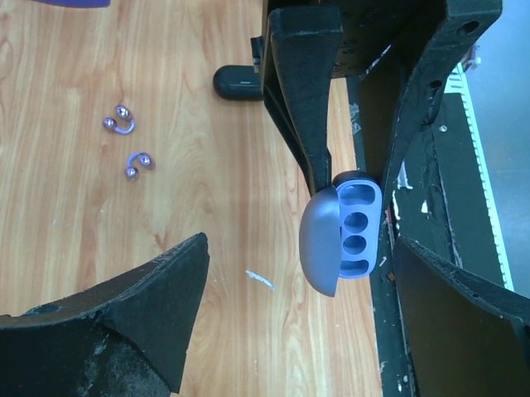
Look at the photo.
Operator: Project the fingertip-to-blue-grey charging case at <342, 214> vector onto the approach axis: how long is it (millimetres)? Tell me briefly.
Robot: Estimated 33 millimetres.
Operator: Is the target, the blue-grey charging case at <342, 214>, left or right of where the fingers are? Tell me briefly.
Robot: right
